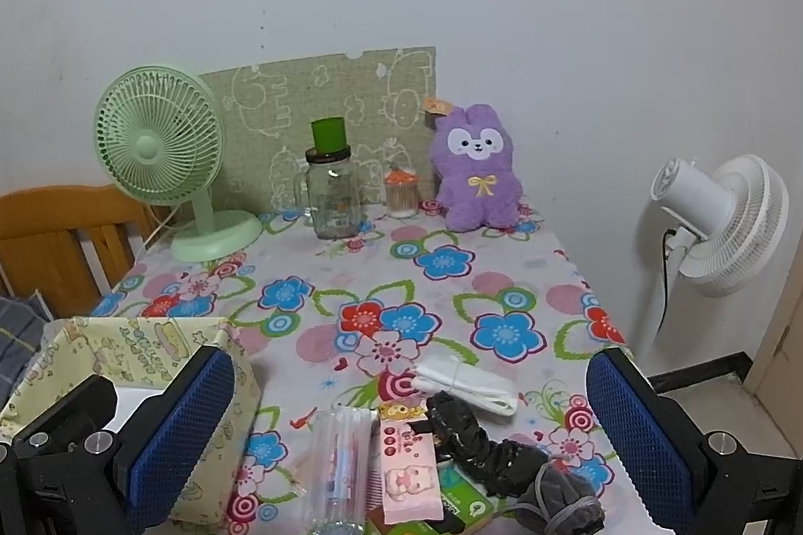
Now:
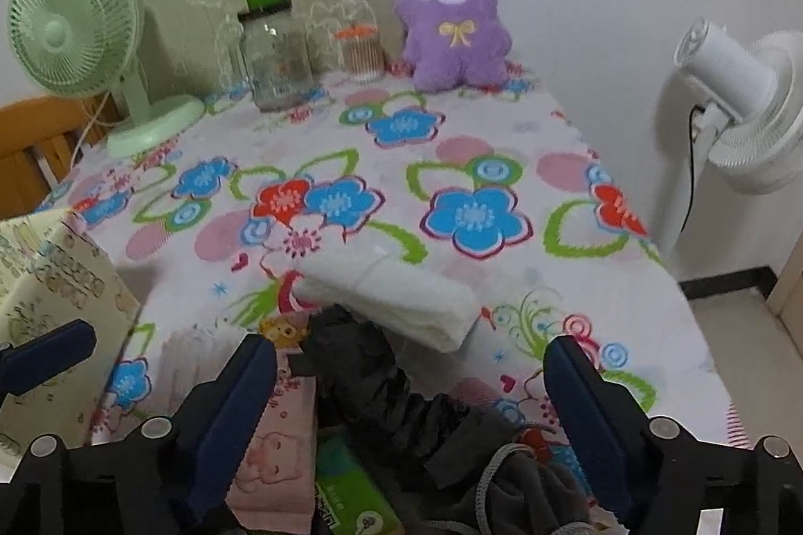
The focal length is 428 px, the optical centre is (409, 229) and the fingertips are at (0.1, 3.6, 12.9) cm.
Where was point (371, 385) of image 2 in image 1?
[470, 433]
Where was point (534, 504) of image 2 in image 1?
[566, 489]
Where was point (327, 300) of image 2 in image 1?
[436, 388]
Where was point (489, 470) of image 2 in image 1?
[539, 474]
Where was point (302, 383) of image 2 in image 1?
[424, 437]
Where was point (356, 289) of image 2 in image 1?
[454, 381]
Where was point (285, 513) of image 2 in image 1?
[425, 509]
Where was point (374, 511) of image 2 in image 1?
[479, 501]
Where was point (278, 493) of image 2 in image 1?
[420, 499]
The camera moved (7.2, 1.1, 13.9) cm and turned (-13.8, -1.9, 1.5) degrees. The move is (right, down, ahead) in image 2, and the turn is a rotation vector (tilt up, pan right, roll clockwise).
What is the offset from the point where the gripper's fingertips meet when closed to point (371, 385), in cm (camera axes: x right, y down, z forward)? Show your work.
Same point in image 1: (470, 433)
Lens distortion: too large to triangulate
Depth by eye ≈ 16.6 cm
Right of the camera ≈ -1.5 cm
Down from the camera ≈ 6.4 cm
From the fingertips = (right, down, depth) - fingertips = (-1.5, 6.4, 16.6) - (0.1, 3.6, 12.9) = (-1.6, 2.8, 3.7) cm
Would closing now pinch that exact spot? no
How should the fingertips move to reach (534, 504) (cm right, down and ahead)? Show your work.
Same point in image 1: (566, 489)
Lens distortion: too large to triangulate
Depth by eye ≈ 12.9 cm
Right of the camera ≈ 4.6 cm
Down from the camera ≈ 10.1 cm
From the fingertips = (right, down, depth) - fingertips = (4.6, 10.1, 12.9) - (0.1, 3.6, 12.9) = (4.5, 6.5, 0.0) cm
Would closing now pinch that exact spot? no
